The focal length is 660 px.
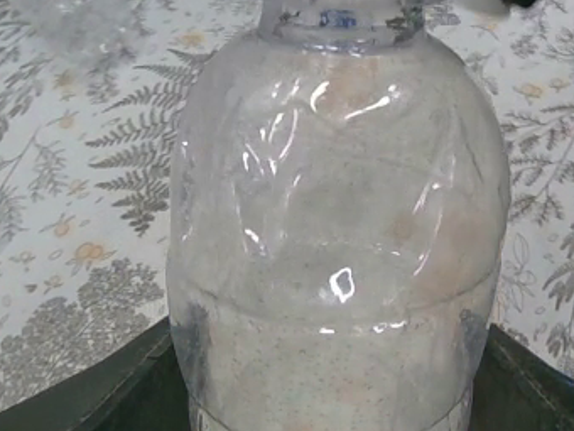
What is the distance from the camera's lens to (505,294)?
14.09 inches

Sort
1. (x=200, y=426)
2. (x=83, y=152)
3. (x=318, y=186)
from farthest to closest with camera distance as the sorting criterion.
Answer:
(x=83, y=152), (x=200, y=426), (x=318, y=186)

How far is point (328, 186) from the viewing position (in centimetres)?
9.3

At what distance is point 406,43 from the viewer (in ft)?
0.32

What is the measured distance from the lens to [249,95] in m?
0.10

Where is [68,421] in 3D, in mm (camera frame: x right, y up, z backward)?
(-28, -27, -86)

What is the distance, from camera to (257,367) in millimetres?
100

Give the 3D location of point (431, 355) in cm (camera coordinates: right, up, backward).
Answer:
(2.2, -2.2, -10.0)

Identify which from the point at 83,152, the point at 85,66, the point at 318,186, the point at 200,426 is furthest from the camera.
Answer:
the point at 85,66

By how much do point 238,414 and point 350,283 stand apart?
3.1 centimetres

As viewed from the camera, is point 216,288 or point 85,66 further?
point 85,66

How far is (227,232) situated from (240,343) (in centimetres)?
1.7

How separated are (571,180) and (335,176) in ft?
1.12

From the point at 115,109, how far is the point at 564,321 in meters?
0.33

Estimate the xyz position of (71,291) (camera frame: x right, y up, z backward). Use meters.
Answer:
(-0.126, -0.045, -0.399)

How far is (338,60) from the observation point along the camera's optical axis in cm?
9.4

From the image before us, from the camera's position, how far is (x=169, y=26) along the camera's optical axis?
0.51m

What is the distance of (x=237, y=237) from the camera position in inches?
3.79

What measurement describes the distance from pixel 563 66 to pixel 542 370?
15.25 inches

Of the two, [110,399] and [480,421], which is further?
[480,421]

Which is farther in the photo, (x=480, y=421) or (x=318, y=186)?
(x=480, y=421)

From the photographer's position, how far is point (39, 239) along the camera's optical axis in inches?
16.64

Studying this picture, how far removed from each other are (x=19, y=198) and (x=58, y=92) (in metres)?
0.09
